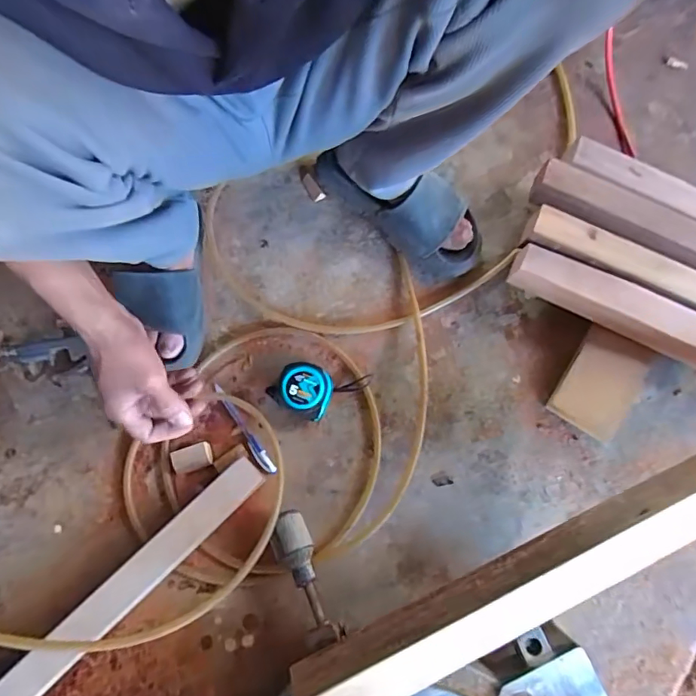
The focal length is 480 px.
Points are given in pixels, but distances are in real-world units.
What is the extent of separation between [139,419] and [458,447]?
1.172ft

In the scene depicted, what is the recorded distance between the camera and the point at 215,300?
2.034ft

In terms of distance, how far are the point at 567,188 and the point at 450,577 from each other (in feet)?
1.550

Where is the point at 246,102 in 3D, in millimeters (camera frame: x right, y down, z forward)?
(-91, -220, 426)

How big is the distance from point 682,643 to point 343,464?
1.373ft

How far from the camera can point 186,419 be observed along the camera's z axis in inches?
18.71

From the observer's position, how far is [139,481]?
1.843ft

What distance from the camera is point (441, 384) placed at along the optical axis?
1.959ft

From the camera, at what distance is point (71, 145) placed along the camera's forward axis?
0.824 ft

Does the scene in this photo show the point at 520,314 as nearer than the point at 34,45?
No

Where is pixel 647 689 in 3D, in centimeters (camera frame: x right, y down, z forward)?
(32.1, 36.6, 51.0)

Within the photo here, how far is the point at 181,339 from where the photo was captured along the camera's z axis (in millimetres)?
571

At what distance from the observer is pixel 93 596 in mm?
505

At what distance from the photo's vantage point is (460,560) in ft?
1.764

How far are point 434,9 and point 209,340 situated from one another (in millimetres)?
449

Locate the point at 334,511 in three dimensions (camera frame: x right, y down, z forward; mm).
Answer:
(-16, 190, 552)

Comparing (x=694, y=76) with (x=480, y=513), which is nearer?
(x=480, y=513)

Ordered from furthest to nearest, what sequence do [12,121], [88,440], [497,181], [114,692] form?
1. [497,181]
2. [88,440]
3. [114,692]
4. [12,121]

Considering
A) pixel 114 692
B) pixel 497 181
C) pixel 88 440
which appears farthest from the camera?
pixel 497 181

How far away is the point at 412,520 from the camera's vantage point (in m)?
0.556

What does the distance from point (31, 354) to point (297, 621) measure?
45.8 centimetres

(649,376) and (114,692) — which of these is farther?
(649,376)

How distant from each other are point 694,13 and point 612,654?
90.5 cm
